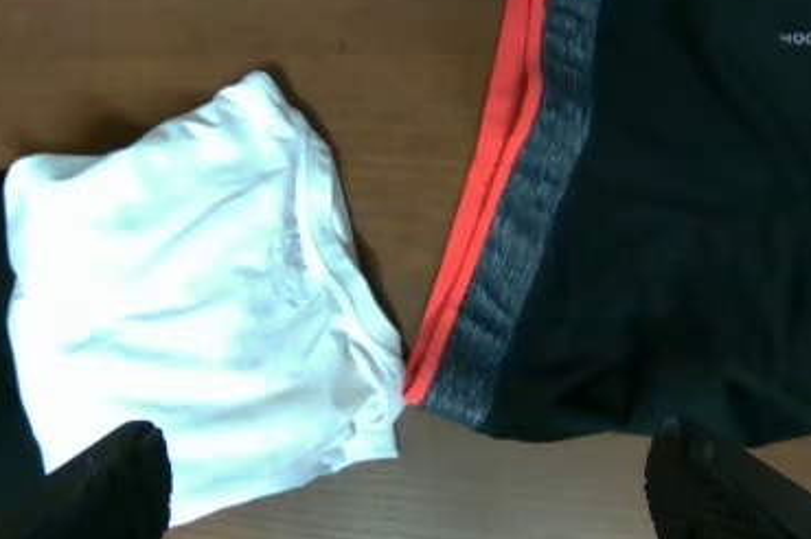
Does the black trousers at (x=792, y=139) appear on the left or right relative to the tool tip?
right

Distance of the waistband from the gripper fingertips?
roughly 369 mm

Give me the fingertip distance to the white cloth garment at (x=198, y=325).
roughly 314 mm

fingertips to the black trousers at (x=792, y=139), forward component along the approach axis only?
roughly 350 mm

